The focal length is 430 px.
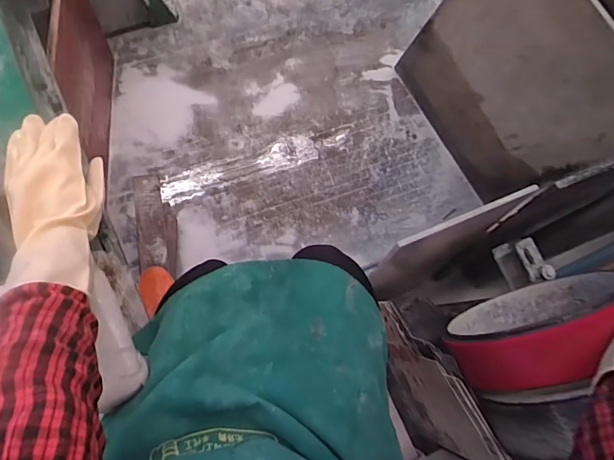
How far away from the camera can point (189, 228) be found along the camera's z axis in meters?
1.23

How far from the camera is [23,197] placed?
46.3 cm

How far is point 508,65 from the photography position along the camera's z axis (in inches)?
44.26

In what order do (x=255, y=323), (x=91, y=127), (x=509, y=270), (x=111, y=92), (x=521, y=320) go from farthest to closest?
(x=111, y=92) → (x=91, y=127) → (x=509, y=270) → (x=521, y=320) → (x=255, y=323)

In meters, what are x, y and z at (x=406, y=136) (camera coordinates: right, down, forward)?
(0.315, -0.301, 1.425)

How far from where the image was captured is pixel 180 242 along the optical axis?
3.989 ft

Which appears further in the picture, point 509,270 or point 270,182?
point 270,182

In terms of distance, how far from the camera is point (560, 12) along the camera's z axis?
91.9 cm

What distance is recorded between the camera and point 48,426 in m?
0.26

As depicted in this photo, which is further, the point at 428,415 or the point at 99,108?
the point at 99,108

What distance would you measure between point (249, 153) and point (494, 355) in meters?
0.91

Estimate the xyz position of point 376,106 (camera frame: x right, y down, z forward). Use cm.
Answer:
(22.2, -39.7, 142.0)

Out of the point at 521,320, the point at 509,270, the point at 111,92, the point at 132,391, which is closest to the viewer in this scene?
the point at 132,391

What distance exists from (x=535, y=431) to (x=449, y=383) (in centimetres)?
12.5

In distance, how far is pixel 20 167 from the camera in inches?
18.75

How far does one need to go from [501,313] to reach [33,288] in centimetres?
77.7

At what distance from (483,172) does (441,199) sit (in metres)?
0.15

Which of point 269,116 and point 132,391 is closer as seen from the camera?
point 132,391

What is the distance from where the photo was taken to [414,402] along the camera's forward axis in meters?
0.91

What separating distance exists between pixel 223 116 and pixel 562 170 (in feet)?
3.06

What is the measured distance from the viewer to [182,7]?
1.35 m

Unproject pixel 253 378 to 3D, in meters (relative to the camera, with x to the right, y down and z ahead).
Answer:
(-0.067, 0.183, 0.529)

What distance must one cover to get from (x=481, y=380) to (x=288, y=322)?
0.33 meters
